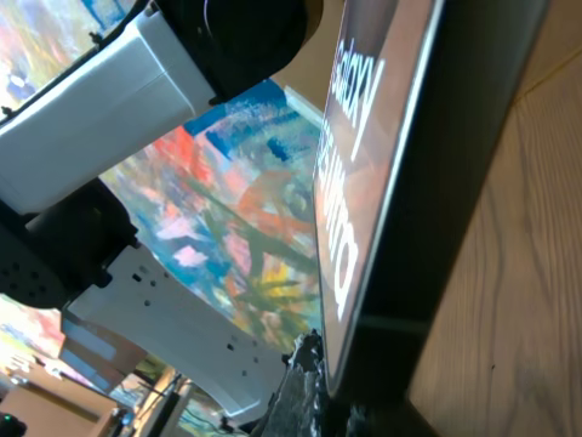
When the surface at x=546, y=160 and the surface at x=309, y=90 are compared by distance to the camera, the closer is the surface at x=546, y=160.
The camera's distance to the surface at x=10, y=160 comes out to 0.271m.
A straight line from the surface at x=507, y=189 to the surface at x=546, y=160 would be 0.061m long.
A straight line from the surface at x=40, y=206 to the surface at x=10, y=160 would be 0.038m long.
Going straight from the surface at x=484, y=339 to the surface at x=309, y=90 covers 0.569m.
